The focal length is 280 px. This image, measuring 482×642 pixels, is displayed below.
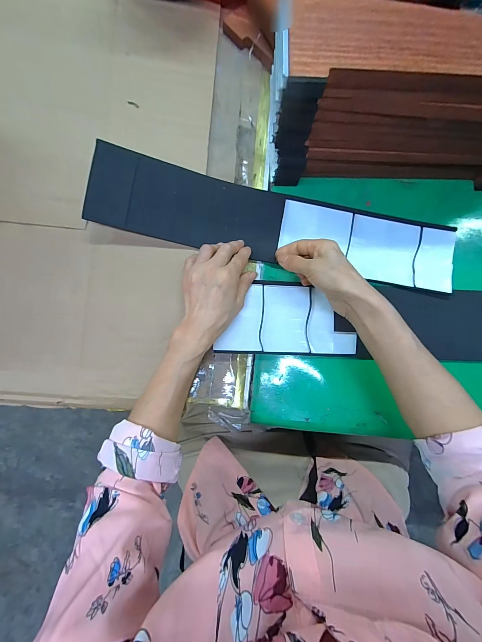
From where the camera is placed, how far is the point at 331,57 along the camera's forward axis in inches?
9.04

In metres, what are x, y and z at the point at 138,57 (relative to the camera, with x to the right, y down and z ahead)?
(-0.141, -0.362, 0.383)

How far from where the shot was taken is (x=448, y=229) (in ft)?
1.290

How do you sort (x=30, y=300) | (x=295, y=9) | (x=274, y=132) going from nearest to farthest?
1. (x=295, y=9)
2. (x=274, y=132)
3. (x=30, y=300)

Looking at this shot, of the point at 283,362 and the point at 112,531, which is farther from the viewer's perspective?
the point at 283,362

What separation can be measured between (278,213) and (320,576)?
376 mm

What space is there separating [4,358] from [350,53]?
18.78 inches

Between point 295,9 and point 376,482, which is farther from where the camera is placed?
point 376,482

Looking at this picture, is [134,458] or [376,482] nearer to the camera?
[134,458]

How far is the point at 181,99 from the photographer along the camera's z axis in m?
0.386

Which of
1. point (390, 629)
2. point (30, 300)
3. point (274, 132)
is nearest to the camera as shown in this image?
point (390, 629)

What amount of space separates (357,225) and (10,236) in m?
0.452

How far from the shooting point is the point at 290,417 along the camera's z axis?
1.224 ft

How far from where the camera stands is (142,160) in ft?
1.144

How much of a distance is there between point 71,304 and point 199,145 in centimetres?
27.1

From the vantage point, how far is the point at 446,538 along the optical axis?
221 millimetres

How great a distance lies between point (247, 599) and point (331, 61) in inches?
15.76

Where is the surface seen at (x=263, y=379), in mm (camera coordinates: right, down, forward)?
(30, 78, 373)

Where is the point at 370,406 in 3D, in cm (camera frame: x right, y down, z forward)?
(17.4, 11.5, 37.6)

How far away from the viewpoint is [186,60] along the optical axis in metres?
0.390

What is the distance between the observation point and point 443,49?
9.23 inches

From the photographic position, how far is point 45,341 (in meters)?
0.346

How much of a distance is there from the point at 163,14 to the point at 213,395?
20.99 inches
